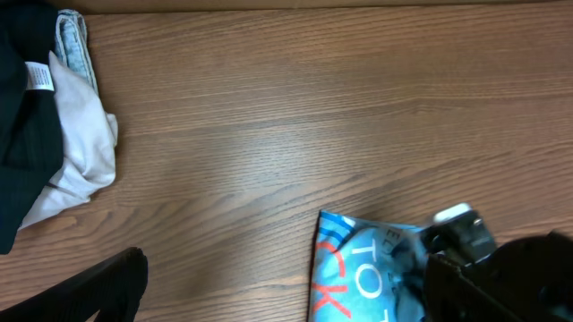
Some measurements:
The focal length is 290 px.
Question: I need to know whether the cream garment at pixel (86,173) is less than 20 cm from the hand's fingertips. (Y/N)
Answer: N

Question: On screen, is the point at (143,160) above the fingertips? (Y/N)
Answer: Y

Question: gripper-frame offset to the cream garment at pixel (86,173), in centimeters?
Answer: 20.1 cm to the left, 6.6 cm down, 18.3 cm forward

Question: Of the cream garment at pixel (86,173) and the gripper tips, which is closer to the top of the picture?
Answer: the cream garment at pixel (86,173)

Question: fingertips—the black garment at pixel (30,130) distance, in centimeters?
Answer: 29.6 cm

